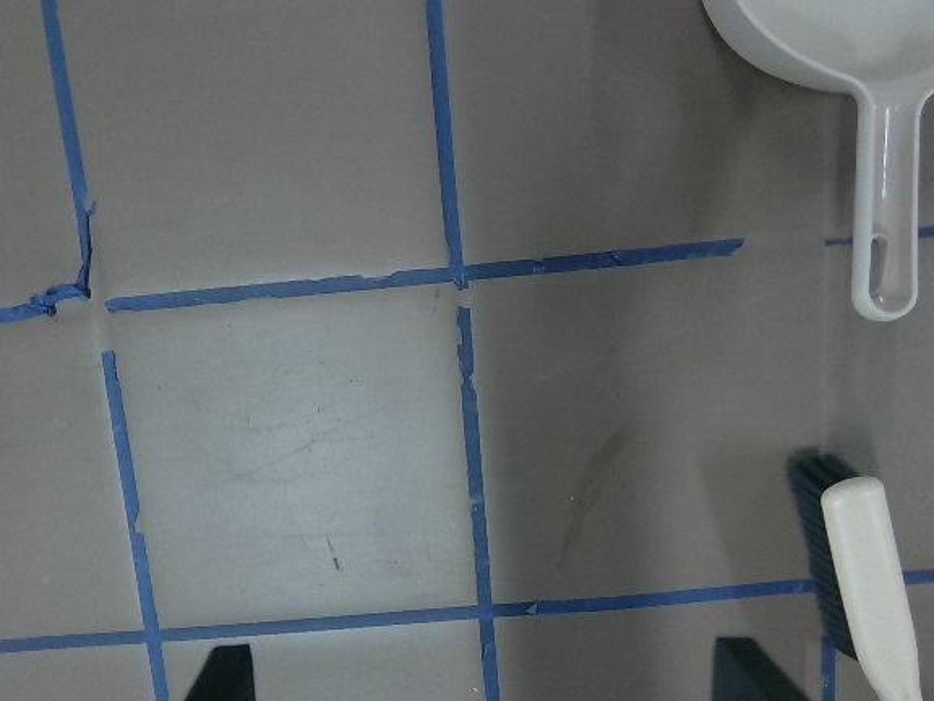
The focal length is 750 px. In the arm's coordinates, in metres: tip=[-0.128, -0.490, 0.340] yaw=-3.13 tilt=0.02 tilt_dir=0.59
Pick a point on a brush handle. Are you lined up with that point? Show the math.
Brush handle: pixel (860, 531)
Going straight down, the gripper lands at: (451, 413)
Gap right in the image ≈ 0.247 m
Gap up in the image ≈ -0.070 m
Image right, in the arm's axes = (cos(yaw), sin(yaw)) = (cos(-3.13), sin(-3.13)) = (-1.000, -0.012)
Image up, in the arm's axes = (-sin(yaw), cos(yaw)) = (0.012, -1.000)
Move = gap right × image right + gap up × image up = 0.247 × (-1.000, -0.012) + (-0.070) × (0.012, -1.000) = (-0.248, 0.067) m
Goal = tip + move = (-0.128, -0.490) + (-0.248, 0.067) = (-0.376, -0.423) m
Length of the move = √((-0.248)² + 0.067²) = 0.257 m
Lined up (within 0.02 m)? 0.257 ≥ 0.02, so no
